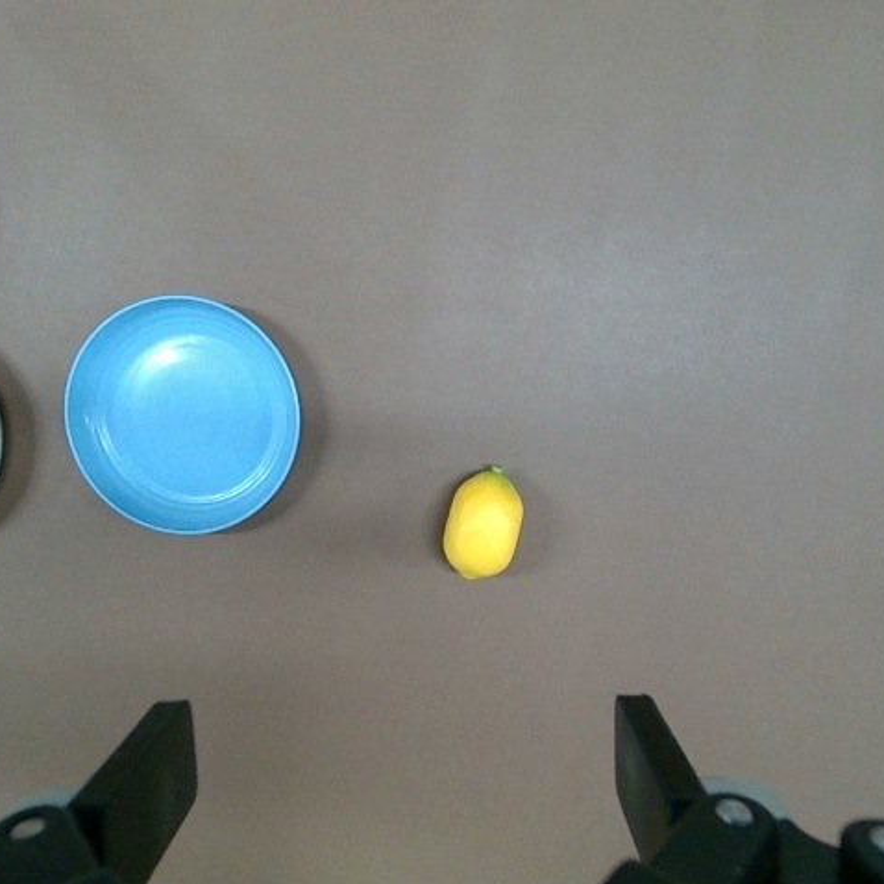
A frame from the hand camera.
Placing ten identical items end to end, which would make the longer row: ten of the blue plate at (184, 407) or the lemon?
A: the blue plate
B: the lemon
A
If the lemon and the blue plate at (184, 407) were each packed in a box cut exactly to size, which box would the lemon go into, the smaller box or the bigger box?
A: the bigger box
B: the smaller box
B
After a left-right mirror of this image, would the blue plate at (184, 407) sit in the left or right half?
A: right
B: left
A
